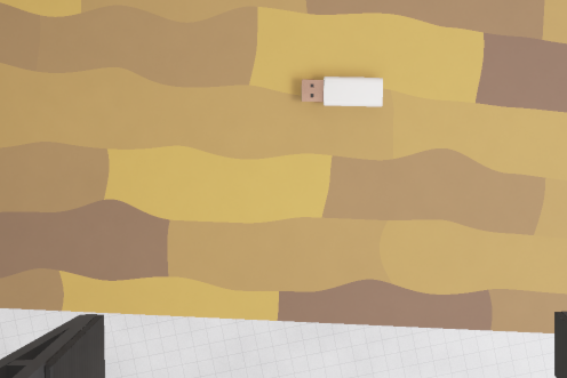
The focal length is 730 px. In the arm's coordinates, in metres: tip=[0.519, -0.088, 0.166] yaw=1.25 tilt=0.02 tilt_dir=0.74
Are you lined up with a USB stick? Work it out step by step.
USB stick: pixel (344, 91)
Where the gripper would land: (318, 186)
Offset right in the image ≈ 0.014 m
Offset up in the image ≈ 0.052 m
Image right, in the arm's axes = (cos(yaw), sin(yaw)) = (cos(1.25), sin(1.25)) = (0.315, 0.949)
Image up, in the arm's axes = (-sin(yaw), cos(yaw)) = (-0.949, 0.315)
Move = offset right × image right + offset up × image up = 0.014 × (0.315, 0.949) + 0.052 × (-0.949, 0.315) = (-0.045, 0.030) m
New position = tip + move = (0.519, -0.088) + (-0.045, 0.030) = (0.474, -0.058) m
Length of the move = √((-0.045)² + 0.030²) = 0.054 m
Lined up (within 0.02 m)? 0.054 ≥ 0.02, so no
